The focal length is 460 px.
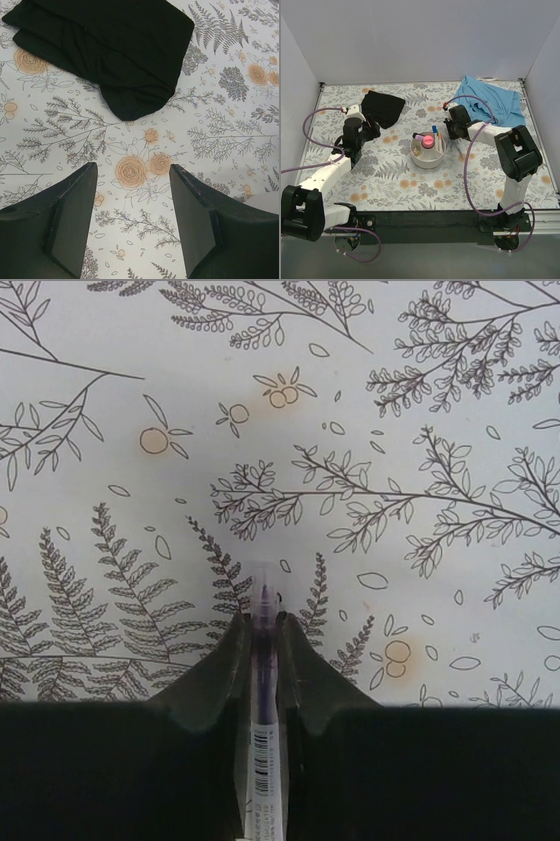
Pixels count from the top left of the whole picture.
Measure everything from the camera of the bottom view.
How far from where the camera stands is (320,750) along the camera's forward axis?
4.2cm

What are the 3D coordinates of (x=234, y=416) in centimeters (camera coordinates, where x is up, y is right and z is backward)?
(4.4, -1.4, -14.1)

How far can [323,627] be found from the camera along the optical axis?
155 mm

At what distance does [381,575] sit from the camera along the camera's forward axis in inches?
6.01

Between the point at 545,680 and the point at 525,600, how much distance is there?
31 millimetres

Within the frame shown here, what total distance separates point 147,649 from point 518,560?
0.420ft

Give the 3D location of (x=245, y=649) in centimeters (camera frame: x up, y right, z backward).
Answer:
(-2.1, -0.8, -10.9)

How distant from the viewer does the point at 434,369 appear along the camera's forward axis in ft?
0.466

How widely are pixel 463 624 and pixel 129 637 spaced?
0.371 ft

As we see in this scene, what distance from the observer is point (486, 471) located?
0.149 metres

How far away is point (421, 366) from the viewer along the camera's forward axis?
142mm

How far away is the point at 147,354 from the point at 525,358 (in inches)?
4.57

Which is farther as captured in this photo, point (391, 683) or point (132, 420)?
point (391, 683)

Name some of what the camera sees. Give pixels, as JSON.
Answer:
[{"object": "thin white pen", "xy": [266, 747]}]

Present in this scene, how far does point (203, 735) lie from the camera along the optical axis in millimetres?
42

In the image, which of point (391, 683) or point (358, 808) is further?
point (391, 683)

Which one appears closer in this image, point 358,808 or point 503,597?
point 358,808

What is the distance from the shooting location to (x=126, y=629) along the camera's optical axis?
0.151 m
